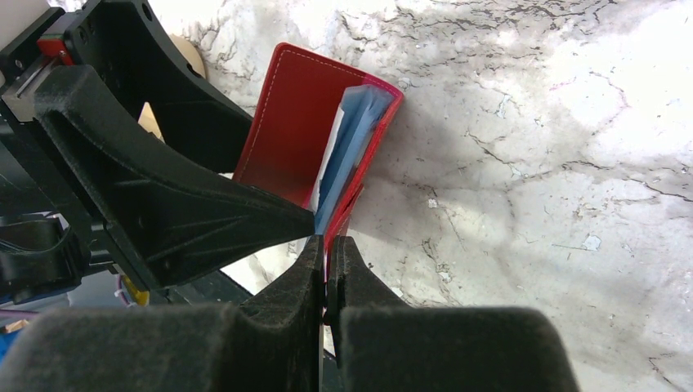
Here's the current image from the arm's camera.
| distance camera to the red card holder located at (309, 79) | 17.6 cm. |
| lateral move to align with the red card holder located at (309, 79) | 1.2 cm left. |
